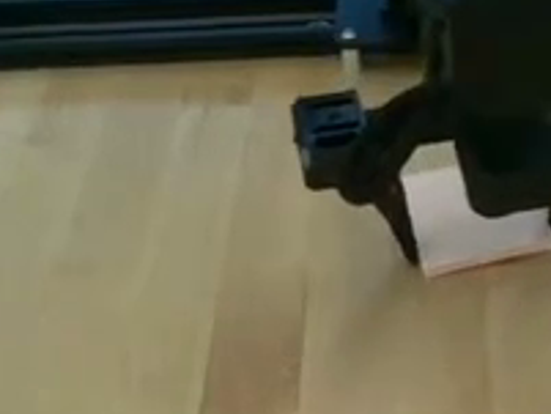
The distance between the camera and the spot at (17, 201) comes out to 57.3 centimetres.
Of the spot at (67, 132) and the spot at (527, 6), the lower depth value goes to the spot at (527, 6).
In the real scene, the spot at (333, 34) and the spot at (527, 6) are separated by 33.6 centimetres, point to point.
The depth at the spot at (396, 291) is 46.9 centimetres.
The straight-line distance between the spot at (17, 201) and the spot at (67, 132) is 6.5 centimetres.
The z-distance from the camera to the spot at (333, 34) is 62.4 centimetres.
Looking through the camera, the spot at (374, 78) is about 61.1 centimetres away.
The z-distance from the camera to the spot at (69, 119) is 62.8 centimetres.
